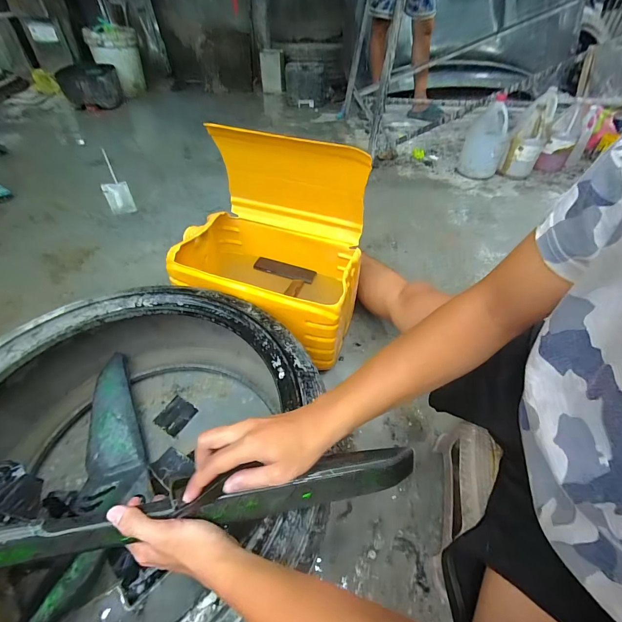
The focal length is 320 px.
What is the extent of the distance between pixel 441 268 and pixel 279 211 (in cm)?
60.0

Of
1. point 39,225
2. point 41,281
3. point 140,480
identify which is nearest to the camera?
point 140,480

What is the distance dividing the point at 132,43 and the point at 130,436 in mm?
2205

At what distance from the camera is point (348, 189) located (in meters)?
0.67

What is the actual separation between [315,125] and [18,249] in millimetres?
1570

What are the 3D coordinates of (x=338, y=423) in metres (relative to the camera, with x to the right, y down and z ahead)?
(0.028, 0.116, 0.337)

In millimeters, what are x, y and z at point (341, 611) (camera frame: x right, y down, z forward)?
(23, 220, 238)

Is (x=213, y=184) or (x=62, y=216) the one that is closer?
(x=62, y=216)

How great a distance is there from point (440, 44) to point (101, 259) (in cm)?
231.6

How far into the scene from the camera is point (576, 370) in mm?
276

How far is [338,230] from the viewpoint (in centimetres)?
75.3

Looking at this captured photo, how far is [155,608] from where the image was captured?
0.49 meters

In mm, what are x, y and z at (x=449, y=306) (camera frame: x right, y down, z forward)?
(148, -5, 344)

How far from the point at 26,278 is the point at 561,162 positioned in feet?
7.01

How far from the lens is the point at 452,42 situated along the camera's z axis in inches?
82.42

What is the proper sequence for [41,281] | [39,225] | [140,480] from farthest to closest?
[39,225]
[41,281]
[140,480]

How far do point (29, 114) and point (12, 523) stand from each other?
7.437 ft

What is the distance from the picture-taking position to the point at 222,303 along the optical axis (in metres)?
0.60

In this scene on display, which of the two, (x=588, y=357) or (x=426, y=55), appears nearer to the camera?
(x=588, y=357)

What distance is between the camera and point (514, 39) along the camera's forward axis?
2035mm

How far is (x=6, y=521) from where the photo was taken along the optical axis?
0.32 metres

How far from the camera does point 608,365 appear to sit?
0.23 m
